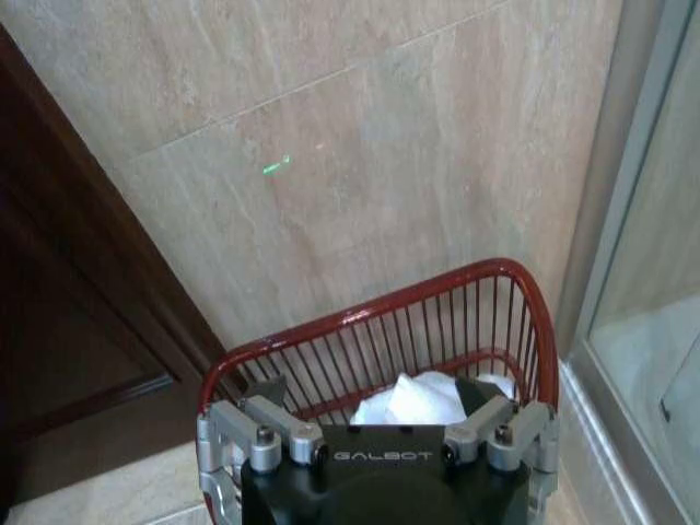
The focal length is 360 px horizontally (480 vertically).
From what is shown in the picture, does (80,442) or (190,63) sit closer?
(190,63)

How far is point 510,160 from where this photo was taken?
39.0 cm

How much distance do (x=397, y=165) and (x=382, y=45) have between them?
9.5cm

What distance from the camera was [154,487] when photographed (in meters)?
0.83

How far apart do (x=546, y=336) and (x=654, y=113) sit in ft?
0.62

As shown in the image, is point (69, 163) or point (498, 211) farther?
point (498, 211)

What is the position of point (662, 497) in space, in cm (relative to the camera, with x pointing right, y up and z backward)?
(39.1, -21.9, -45.2)

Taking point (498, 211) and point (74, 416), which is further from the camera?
point (74, 416)

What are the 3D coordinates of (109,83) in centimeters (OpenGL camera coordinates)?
(-20.3, 11.5, -29.3)

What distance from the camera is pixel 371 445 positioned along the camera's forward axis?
0.13 m

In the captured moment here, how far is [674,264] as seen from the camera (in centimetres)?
37.2

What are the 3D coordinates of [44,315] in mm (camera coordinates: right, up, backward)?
(-496, -57, -562)

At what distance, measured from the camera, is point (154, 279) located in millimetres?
387

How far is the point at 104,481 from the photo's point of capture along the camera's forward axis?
86.0 centimetres

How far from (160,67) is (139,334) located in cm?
43.9

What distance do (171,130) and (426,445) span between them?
306 millimetres

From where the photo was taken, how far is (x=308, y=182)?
0.37 metres

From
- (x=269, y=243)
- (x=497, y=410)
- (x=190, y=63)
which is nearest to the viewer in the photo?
(x=497, y=410)

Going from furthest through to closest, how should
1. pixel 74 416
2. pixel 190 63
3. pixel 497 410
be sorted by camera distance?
pixel 74 416 → pixel 190 63 → pixel 497 410

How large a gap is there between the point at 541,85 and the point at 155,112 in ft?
1.19

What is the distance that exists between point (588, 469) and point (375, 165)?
0.50m

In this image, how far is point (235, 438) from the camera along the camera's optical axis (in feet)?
0.43

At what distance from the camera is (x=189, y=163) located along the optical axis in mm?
340
